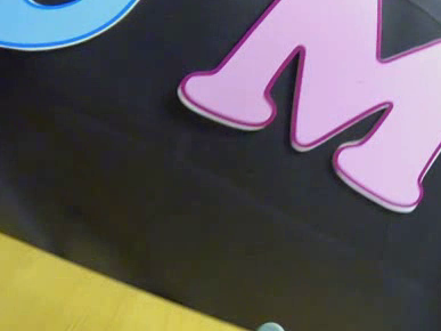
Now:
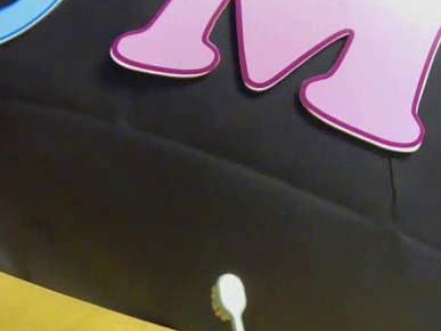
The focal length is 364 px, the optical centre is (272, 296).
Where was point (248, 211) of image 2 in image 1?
[272, 240]
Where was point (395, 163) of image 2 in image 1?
[393, 219]
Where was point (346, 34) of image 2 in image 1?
[387, 106]
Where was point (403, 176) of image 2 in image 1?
[396, 227]
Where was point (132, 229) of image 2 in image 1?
[175, 241]
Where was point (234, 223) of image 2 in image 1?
[259, 246]
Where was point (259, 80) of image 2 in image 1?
[303, 141]
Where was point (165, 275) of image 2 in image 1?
[192, 271]
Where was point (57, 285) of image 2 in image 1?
[98, 272]
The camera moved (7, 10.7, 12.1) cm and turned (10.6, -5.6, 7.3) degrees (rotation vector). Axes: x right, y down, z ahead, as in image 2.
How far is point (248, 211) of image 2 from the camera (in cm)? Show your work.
In image 1: (272, 240)
Lens distortion: too large to triangulate
Estimated depth ≈ 38.8 cm
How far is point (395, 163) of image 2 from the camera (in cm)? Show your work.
In image 1: (393, 219)
Lens distortion: too large to triangulate
Estimated depth ≈ 36.4 cm
